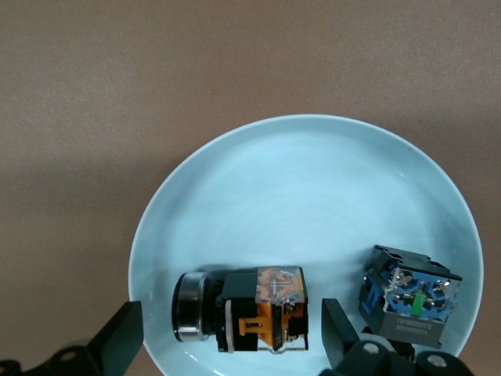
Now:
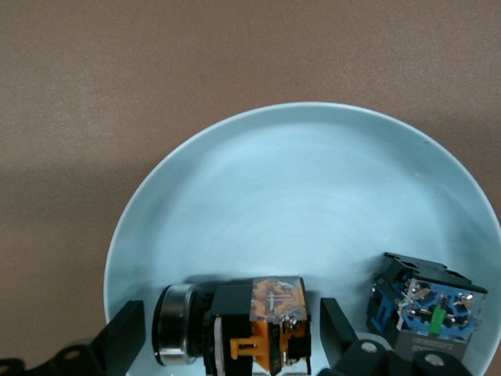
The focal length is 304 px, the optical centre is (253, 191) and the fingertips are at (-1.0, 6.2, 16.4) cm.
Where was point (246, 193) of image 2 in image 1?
[252, 193]
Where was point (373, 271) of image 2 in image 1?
[364, 261]
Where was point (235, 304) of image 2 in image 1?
[242, 289]
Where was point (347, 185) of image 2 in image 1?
[341, 185]
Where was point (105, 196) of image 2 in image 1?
[127, 194]
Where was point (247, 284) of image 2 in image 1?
[253, 273]
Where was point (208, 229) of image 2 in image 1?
[219, 224]
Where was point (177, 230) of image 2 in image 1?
[191, 225]
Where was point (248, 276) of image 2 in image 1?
[254, 265]
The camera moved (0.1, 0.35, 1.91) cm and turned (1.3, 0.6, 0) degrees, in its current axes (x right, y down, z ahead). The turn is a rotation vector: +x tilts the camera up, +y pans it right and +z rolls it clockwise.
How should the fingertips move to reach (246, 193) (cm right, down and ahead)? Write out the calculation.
In image 1: (252, 193)
Lens distortion: small
Corrected for the turn = (252, 193) rotated by (-1.3, -0.6, 0) degrees = (249, 200)
Disparity in y = 200 - 193 = 7 px, too small to triangulate
Depth: about 14.6 cm
Right of the camera = (x - centre x) * depth / focal length = (246 - 253) * 14.6 / 304 = -0.3 cm
Down from the camera = (y - centre y) * depth / focal length = (193 - 191) * 14.6 / 304 = 0.1 cm
Offset = (right, down, depth) - fingertips = (-0.3, 0.1, 14.6) - (-1.0, 6.2, 16.4) = (0.7, -6.1, -1.8) cm
Between the fingers? no
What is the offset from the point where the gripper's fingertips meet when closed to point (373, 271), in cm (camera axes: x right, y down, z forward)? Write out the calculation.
In image 1: (364, 261)
Lens distortion: small
Corrected for the turn = (364, 261) rotated by (-1.3, -0.6, 0) degrees = (361, 268)
Disparity in x = 361 - 373 = -12 px
Pixels from centre = 361 - 253 = 108 px
Depth = (focal length * move right - pixels from centre * move ahead) / disparity = (304 * 0.1 - 108 * 1.91) / (-12) = (30.4 - 206.28) / (-12) = -175.88 / (-12) = 14.7 cm
Right of the camera = (x - centre x) * depth / focal length = (373 - 253) * 14.7 / 304 = 5.8 cm
Down from the camera = (y - centre y) * depth / focal length = (271 - 191) * 14.7 / 304 = 3.9 cm
Offset = (right, down, depth) - fingertips = (5.8, 3.9, 14.7) - (-1.0, 6.2, 16.4) = (6.8, -2.3, -1.7) cm
Between the fingers? no
